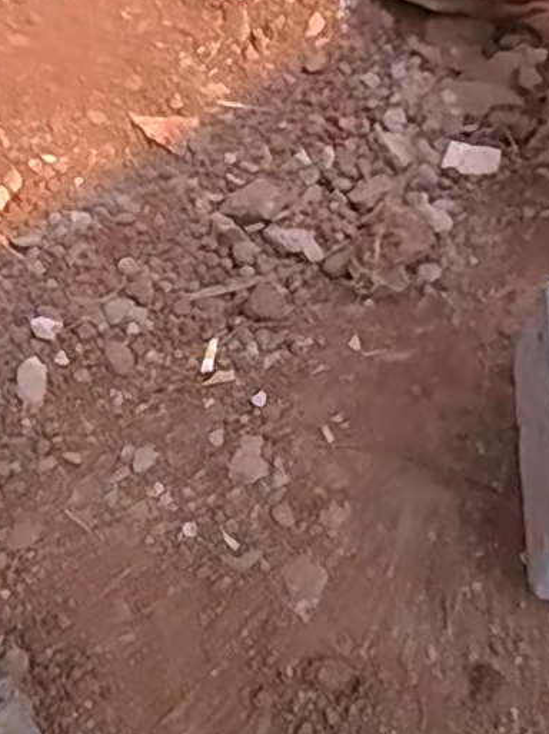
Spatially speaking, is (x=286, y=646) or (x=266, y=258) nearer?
(x=286, y=646)

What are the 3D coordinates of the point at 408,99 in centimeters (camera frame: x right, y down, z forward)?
(14.9, -30.5, 96.7)

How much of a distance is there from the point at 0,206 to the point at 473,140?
0.518 meters

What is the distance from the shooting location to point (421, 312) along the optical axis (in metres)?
0.823

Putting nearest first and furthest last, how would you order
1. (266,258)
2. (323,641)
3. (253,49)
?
(323,641), (266,258), (253,49)

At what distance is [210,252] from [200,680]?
0.409m

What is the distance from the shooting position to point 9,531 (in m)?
0.714

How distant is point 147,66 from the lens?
0.940 metres

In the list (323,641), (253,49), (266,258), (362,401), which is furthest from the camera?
(253,49)

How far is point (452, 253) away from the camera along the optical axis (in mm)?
873

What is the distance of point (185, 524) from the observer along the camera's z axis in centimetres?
70.1

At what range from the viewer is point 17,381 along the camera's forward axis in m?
0.782

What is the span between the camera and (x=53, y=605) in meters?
0.668

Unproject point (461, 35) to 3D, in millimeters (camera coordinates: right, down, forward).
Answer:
(216, -391, 1001)

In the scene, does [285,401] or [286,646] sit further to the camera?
[285,401]

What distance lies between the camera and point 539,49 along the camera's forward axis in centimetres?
101.4

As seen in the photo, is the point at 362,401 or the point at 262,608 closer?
the point at 262,608

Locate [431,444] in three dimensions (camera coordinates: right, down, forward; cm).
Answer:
(12.6, 6.2, 70.9)

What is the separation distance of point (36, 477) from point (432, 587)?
34.8cm

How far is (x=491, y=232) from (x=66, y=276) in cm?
44.0

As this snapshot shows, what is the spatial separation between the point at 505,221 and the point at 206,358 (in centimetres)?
35.1

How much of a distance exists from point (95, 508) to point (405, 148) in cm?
51.2

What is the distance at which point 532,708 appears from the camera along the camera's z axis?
59.3 cm
